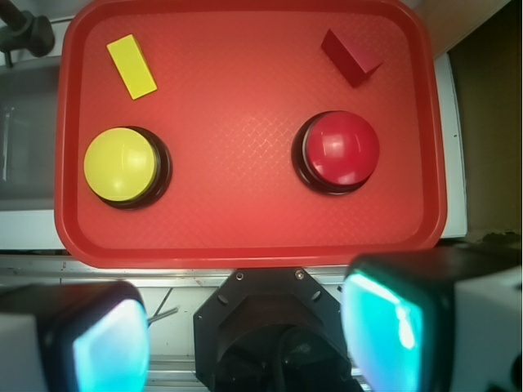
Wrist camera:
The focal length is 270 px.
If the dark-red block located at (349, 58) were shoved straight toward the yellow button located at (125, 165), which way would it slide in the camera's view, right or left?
Left
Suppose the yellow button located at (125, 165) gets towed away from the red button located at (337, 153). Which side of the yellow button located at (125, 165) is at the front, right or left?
Left
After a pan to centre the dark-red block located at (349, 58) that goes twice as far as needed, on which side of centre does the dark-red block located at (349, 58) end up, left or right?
Left
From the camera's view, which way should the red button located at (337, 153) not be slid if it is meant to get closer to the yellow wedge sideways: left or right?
Right
